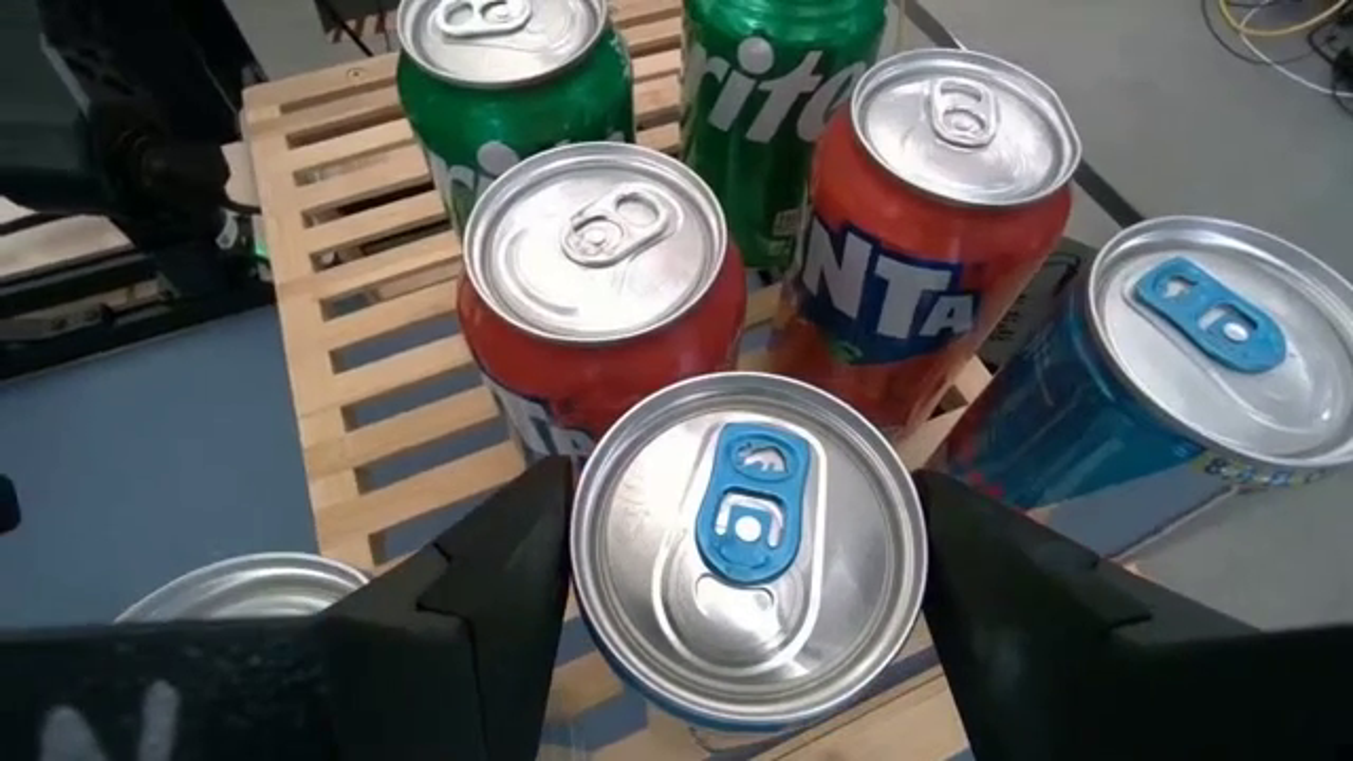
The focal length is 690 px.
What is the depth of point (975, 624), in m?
0.084
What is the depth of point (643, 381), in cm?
13.8
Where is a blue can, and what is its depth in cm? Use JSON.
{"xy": [1172, 398], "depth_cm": 11.2}
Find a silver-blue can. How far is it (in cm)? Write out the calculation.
Position in the image: (749, 537)
Edges: (618, 423), (873, 677)
Span in pixels = √((873 - 618)² + (677 - 423)²) = 360 px
Physical span ≈ 4.8 cm
Depth = focal length × physical span / span in pixels = 690 × 4.8 / 360 = 9.2 cm
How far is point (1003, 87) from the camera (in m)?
0.163
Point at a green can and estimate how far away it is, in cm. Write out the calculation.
Position in the image: (514, 81)
Edges: (412, 124), (620, 38)
Span in pixels = √((620 - 412)² + (124 - 38)²) = 225 px
Physical span ≈ 5.9 cm
Depth = focal length × physical span / span in pixels = 690 × 5.9 / 225 = 18.1 cm
